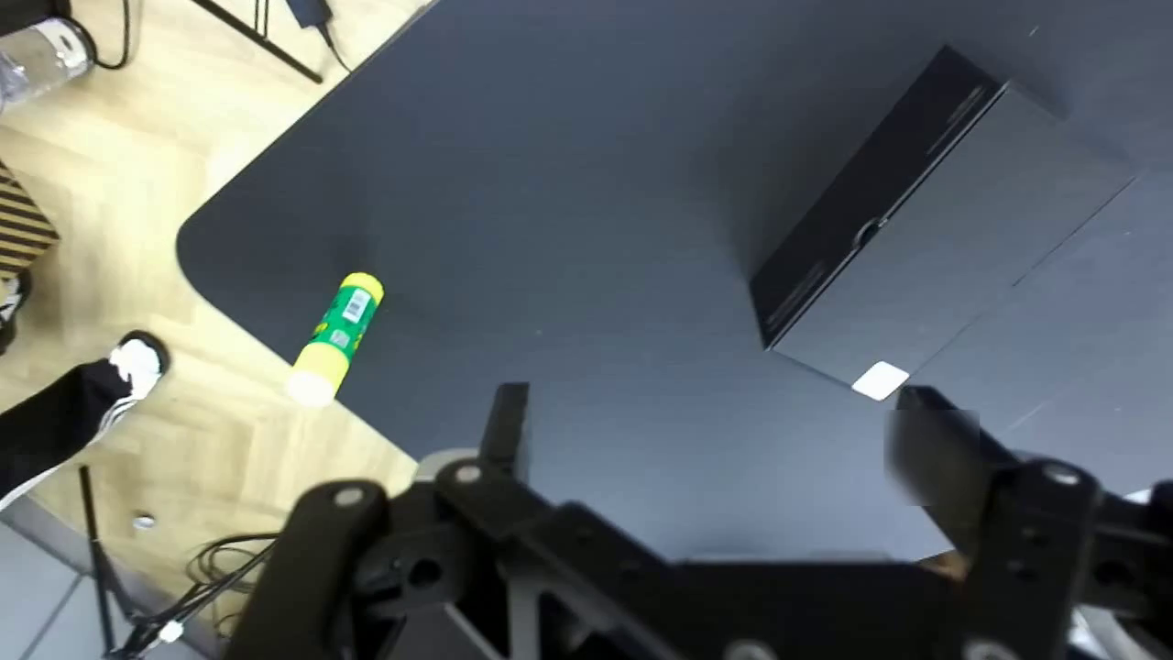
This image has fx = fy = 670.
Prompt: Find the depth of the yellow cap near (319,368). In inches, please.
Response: 16.7

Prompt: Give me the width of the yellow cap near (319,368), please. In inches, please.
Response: 1.2

